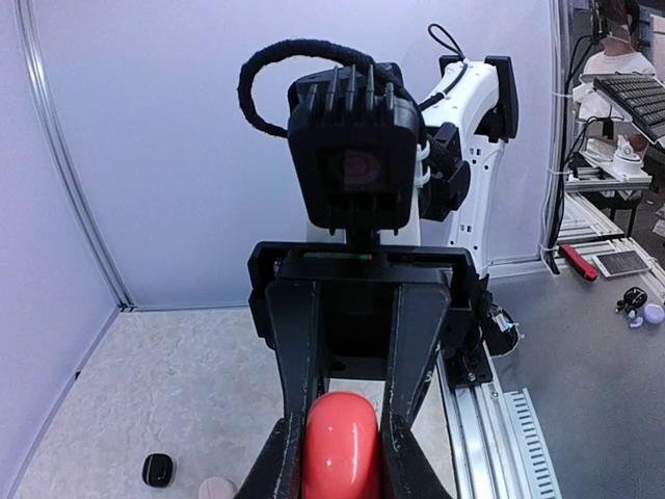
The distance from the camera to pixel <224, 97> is 59.5 cm.
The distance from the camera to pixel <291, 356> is 12.4 cm.
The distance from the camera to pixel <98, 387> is 58.0 cm.
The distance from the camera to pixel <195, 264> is 78.3 cm.
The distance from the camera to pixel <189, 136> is 63.5 cm.
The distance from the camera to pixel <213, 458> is 44.9 cm.
